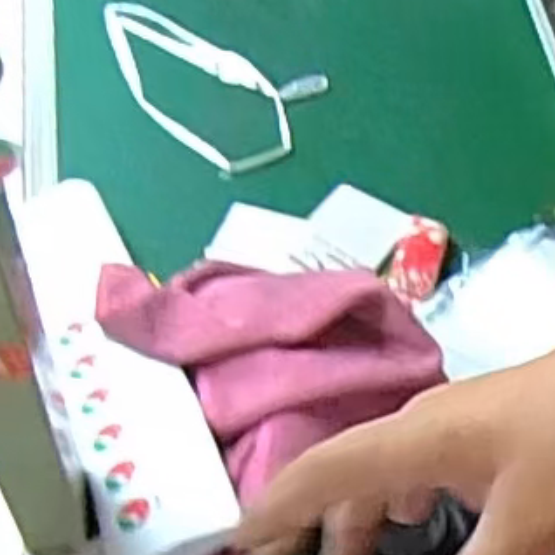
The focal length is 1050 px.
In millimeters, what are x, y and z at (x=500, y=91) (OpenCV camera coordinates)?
(146, -121, 710)

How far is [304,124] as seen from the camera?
67.9 centimetres

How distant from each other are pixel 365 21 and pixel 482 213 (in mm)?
186

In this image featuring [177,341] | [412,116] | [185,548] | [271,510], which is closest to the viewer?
[271,510]

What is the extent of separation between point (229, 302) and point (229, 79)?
0.216 meters

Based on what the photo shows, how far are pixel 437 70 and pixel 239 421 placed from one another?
1.049 feet

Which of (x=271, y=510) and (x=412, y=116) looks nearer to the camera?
(x=271, y=510)

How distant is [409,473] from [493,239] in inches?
12.47

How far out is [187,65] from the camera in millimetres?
708

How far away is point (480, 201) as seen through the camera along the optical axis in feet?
2.110

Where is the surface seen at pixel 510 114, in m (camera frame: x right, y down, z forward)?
(0.150, -0.104, 0.697)

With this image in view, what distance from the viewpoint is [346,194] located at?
24.90 inches

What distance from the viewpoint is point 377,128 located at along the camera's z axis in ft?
2.246

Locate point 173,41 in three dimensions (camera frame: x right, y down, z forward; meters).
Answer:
(-0.070, -0.157, 0.723)

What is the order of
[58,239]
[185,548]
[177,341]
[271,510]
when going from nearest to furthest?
[271,510] < [185,548] < [177,341] < [58,239]

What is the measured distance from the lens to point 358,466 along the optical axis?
330 millimetres

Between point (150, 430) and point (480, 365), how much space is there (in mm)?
180

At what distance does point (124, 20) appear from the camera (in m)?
0.731

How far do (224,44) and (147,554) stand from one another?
37.7 cm

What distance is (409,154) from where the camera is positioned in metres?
0.670

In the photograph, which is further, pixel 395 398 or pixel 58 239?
pixel 58 239

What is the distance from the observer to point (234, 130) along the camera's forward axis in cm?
67.0

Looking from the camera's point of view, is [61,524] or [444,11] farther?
[444,11]
